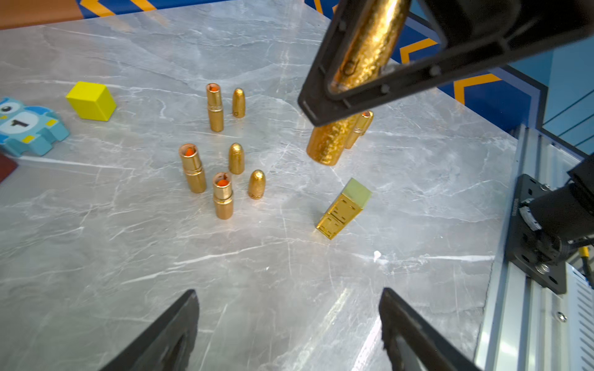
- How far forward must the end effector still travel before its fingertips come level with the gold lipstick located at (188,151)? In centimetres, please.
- About 12.4 centimetres.
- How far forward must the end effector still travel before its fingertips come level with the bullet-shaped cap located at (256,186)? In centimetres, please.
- About 13.9 centimetres.
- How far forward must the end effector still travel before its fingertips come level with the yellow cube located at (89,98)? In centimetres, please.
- About 18.9 centimetres.
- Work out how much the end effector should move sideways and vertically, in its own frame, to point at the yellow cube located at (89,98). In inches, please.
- 9.0 inches left, then 2.4 inches up.
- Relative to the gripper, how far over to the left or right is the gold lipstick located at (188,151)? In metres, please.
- 0.095 metres left.
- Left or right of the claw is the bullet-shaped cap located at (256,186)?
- Left.
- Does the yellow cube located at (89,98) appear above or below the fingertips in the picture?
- Above.
